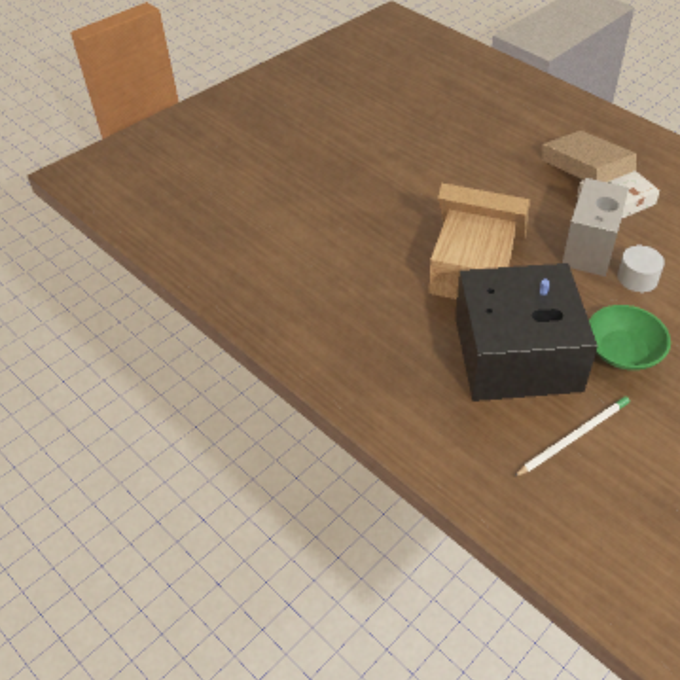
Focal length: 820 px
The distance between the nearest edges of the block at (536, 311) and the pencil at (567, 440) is 1 inch.
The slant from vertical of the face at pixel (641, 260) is 89°.
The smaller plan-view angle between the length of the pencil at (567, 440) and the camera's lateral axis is 33°.
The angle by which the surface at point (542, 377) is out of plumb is 0°.
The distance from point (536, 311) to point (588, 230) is 6 inches.
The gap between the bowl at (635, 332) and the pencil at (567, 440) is 1 inch.
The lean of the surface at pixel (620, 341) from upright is 90°.
